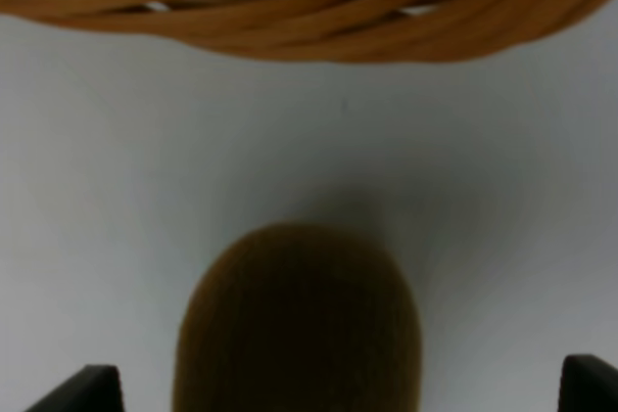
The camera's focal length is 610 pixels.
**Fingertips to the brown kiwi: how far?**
approximately 1.1 centimeters

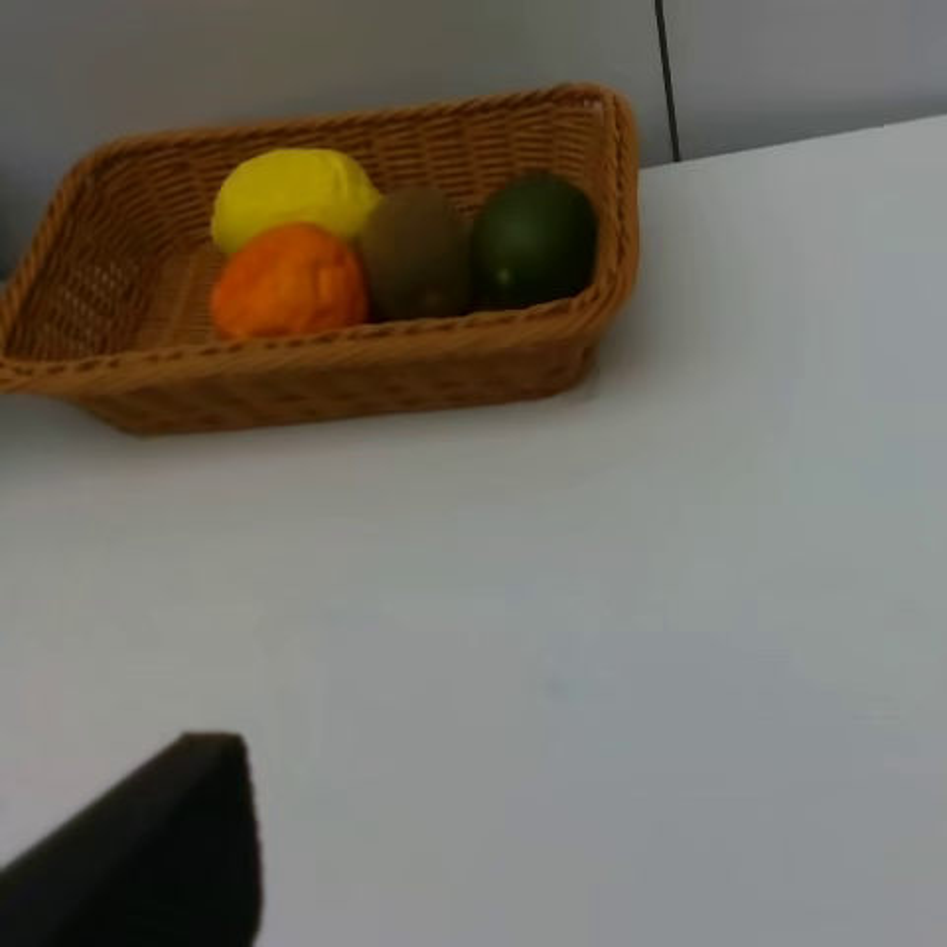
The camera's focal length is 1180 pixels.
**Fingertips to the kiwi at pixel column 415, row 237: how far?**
approximately 43.8 centimeters

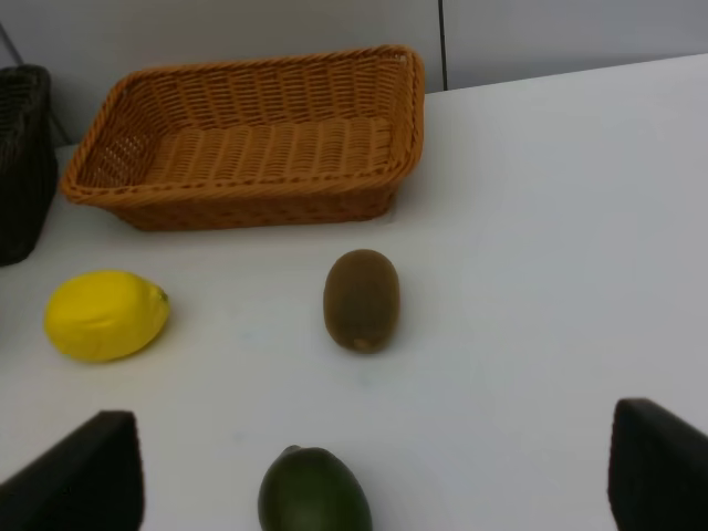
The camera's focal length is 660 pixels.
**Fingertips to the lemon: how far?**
approximately 37.2 centimeters

